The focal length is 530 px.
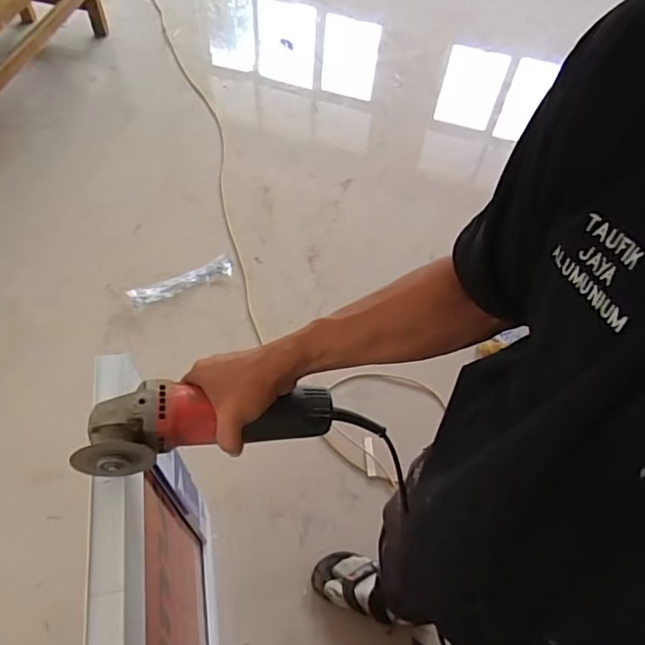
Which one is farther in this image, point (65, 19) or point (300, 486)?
point (65, 19)

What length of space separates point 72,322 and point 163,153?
2.486ft

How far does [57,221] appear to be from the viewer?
176.3cm

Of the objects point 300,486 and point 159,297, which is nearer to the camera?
point 300,486

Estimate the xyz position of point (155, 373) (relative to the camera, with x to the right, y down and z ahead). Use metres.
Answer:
(-0.459, 0.140, 1.452)

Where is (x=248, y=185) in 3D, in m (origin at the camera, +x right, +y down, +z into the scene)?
(-0.263, -0.488, 1.887)

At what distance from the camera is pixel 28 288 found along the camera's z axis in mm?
1679

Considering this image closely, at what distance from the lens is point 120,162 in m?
2.003

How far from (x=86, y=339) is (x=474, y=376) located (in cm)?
148.2

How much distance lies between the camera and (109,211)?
1.817m

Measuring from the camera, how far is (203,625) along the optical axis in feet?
3.753

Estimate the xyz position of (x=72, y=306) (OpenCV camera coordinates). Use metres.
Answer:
(-0.807, -0.053, 1.707)

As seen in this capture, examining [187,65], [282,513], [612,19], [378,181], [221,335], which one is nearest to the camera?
[612,19]

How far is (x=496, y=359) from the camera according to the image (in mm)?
548

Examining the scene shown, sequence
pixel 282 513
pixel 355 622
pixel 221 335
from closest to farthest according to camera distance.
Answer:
pixel 355 622 → pixel 282 513 → pixel 221 335

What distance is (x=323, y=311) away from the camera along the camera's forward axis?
64.43 inches

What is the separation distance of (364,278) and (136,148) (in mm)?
1035

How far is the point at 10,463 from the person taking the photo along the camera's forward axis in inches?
52.10

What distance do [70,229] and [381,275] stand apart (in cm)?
105.2

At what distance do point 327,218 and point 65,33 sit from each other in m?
1.403

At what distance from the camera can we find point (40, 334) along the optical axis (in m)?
1.658

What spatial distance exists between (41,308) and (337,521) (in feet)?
3.706

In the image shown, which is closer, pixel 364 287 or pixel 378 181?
pixel 364 287
